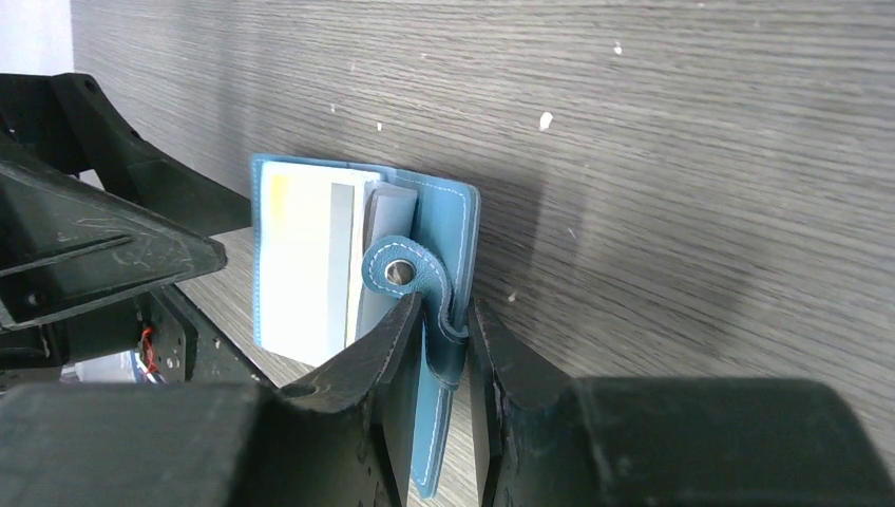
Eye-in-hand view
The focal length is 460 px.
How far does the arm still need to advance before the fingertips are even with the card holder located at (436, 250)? 1.3 centimeters
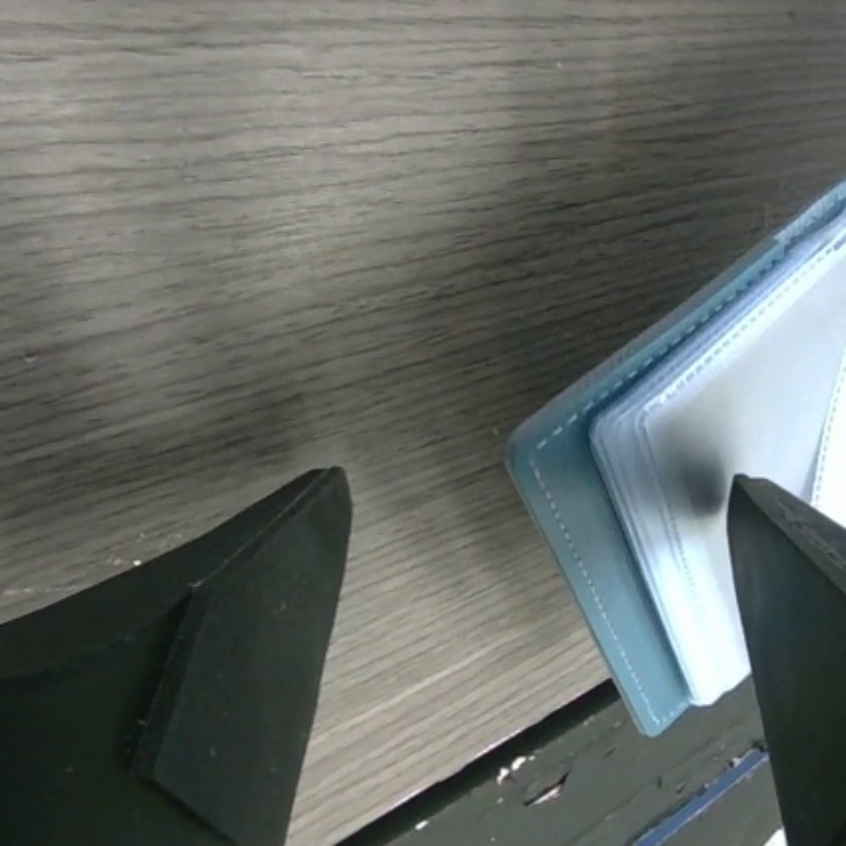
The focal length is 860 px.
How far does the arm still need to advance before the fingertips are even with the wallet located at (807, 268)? 2.5 centimeters
